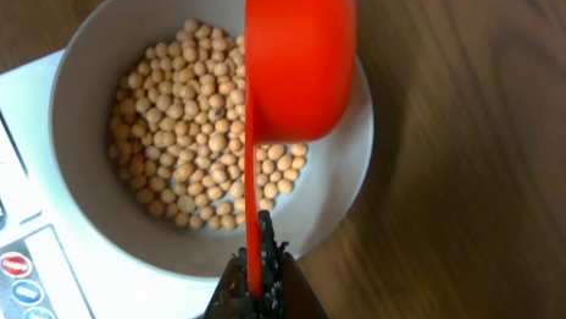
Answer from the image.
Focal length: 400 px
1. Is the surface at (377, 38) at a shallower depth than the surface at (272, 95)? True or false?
False.
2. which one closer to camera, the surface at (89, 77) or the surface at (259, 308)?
surface at (259, 308)
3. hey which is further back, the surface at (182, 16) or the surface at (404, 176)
surface at (404, 176)
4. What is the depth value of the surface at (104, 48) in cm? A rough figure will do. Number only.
15
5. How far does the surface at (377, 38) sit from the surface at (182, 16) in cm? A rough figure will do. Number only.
14
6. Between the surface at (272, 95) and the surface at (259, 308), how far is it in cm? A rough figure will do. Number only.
5
